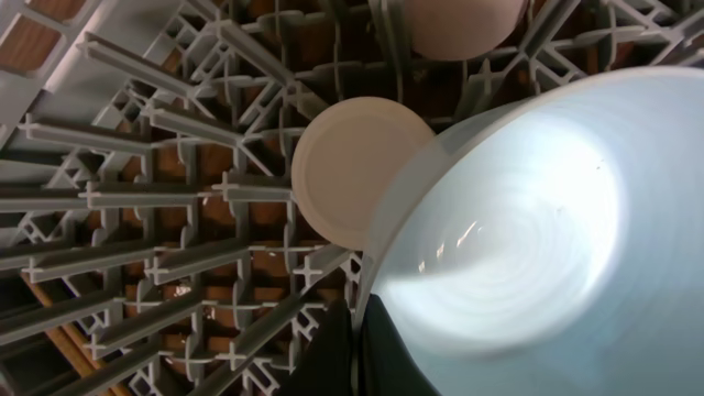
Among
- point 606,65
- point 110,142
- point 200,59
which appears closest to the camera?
point 606,65

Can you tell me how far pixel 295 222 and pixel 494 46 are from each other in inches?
6.27

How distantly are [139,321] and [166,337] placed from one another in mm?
76

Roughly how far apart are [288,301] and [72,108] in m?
0.205

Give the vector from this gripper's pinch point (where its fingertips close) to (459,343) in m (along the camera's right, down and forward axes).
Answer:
(0.045, 0.025, 0.049)

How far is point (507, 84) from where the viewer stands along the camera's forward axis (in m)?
0.207

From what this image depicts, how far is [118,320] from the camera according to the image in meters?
0.270

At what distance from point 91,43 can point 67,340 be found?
0.216 m

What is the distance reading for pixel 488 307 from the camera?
148 mm

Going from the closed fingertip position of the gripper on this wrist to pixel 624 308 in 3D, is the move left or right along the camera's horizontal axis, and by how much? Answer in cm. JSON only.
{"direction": "right", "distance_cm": 10.7}

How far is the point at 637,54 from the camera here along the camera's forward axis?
19.4 centimetres

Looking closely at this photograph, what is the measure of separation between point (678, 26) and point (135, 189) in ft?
0.985

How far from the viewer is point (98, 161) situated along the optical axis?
27.5 cm

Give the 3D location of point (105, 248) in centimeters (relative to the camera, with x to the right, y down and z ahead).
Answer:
(-15.4, 3.3, 22.3)

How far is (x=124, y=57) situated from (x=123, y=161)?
0.346ft

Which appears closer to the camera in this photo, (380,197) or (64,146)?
(380,197)

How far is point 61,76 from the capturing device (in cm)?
22.8

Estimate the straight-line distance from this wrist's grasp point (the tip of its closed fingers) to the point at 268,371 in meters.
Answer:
0.173

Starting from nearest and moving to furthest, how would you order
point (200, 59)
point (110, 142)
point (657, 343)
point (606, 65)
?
point (657, 343), point (606, 65), point (110, 142), point (200, 59)

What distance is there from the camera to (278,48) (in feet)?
0.775

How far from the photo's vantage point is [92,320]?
0.275 meters

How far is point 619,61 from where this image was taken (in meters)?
0.195

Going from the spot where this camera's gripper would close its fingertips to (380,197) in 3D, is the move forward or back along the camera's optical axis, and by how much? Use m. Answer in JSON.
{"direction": "forward", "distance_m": 0.037}

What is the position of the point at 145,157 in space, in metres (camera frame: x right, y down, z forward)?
(-0.148, -0.028, 0.259)

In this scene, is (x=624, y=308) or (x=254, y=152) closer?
(x=624, y=308)

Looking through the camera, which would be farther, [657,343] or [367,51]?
[367,51]

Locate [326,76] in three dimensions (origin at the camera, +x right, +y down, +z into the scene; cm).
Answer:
(-1.4, -7.6, 22.6)
